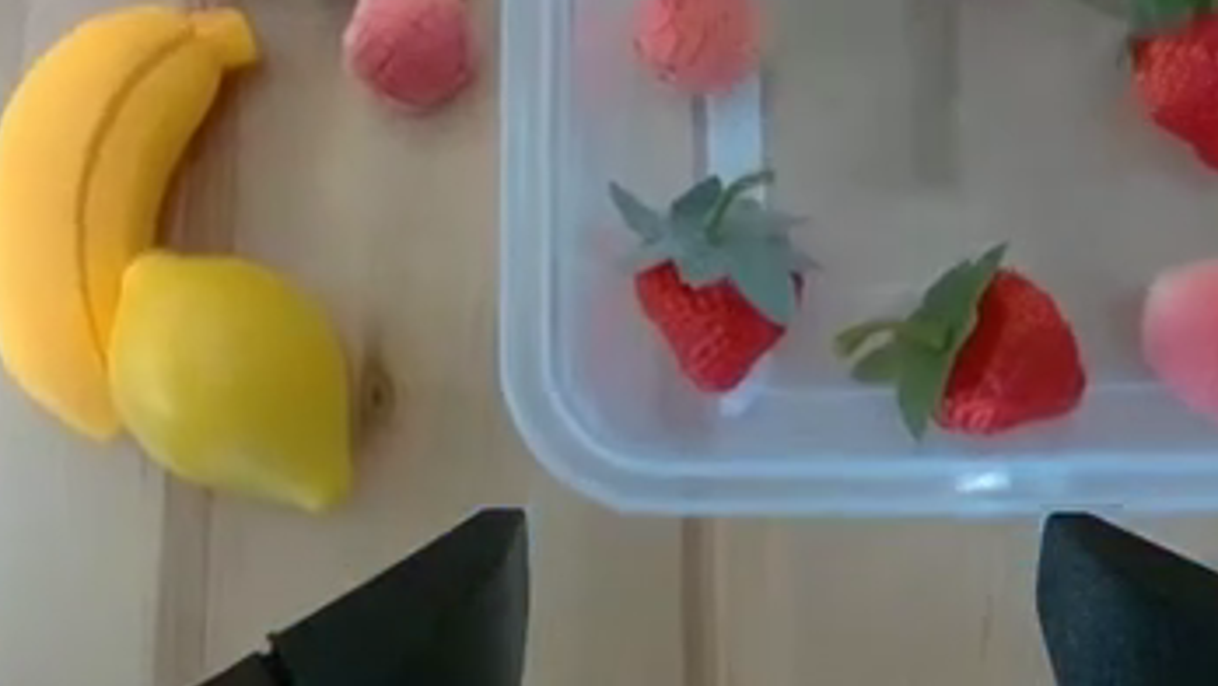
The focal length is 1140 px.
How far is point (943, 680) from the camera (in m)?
0.231
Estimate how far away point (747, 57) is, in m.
0.232
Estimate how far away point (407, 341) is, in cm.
25.0
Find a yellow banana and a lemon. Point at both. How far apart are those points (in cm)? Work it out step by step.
Yellow banana: pixel (82, 194), depth ≈ 23.3 cm
Lemon: pixel (229, 376), depth ≈ 21.9 cm
Difference in the image plane ≈ 5.2 cm
Depth difference = 23.3 − 21.9 = 1.4 cm
Straight-line distance = √(difference in the image plane² + depth difference²) = √(5.2² + 1.4²) = 5.4 cm
